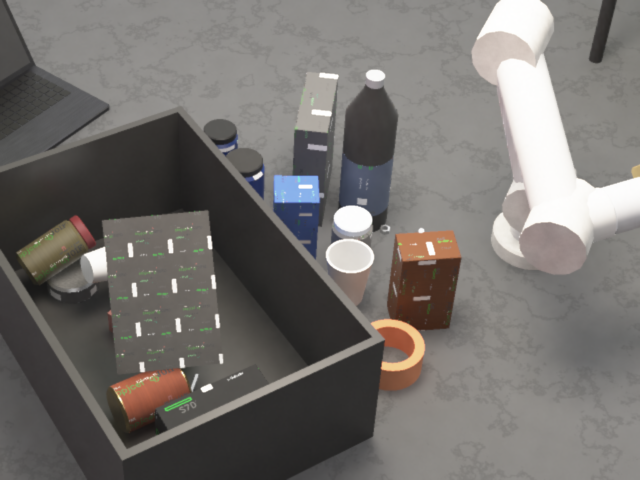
measured distance the surface at (441, 266) to the cup near (350, 267) - 0.2 metres
the book near (162, 292) camera distance - 1.8 metres
the jar near (55, 250) depth estimate - 2.0 metres
measured depth of the cup near (350, 267) - 2.1 metres
the surface at (576, 154) z-depth - 2.4 metres
distance from camera to the surface at (2, 320) - 1.9 metres
